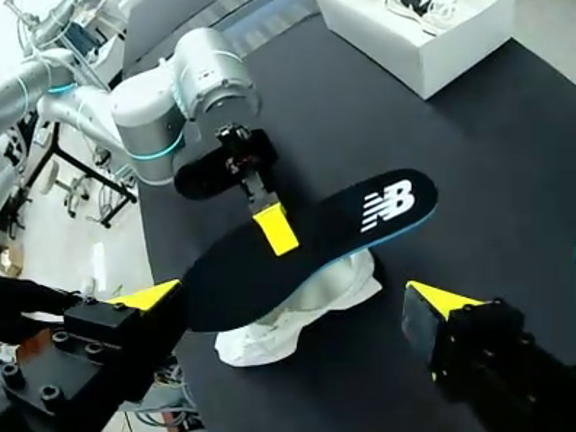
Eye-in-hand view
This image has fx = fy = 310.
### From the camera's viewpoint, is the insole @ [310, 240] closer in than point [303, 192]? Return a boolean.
True

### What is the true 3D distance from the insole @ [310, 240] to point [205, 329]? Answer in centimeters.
12.2 cm.

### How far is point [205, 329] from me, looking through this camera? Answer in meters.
0.252 m.

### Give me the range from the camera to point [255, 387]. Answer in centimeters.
45.8 cm.

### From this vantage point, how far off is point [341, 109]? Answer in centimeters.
58.7 cm.

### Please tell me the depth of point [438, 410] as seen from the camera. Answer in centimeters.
33.7 cm.

